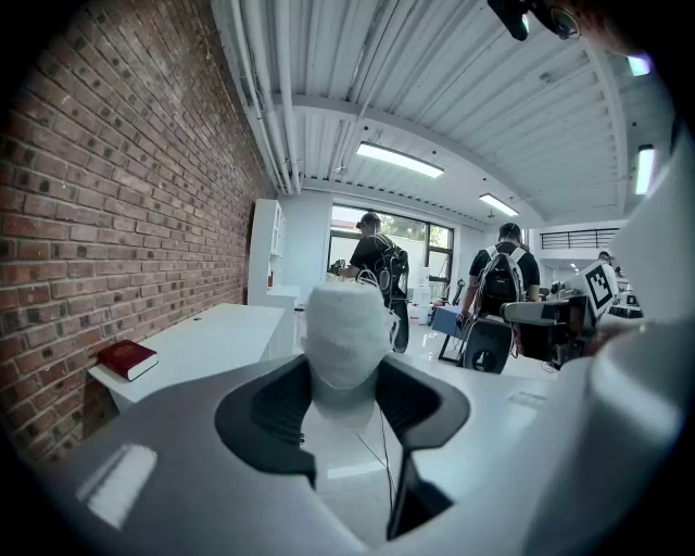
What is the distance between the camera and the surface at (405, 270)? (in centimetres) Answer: Somewhere near 135 cm.
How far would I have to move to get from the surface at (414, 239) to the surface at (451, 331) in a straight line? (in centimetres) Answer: Just about 288 cm.
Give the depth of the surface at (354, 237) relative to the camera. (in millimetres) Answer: Around 3645 mm.
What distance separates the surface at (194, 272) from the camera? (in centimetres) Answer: Somewhere near 89 cm.
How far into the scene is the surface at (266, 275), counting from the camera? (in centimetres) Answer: It's 183 cm away.
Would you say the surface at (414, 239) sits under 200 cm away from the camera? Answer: No
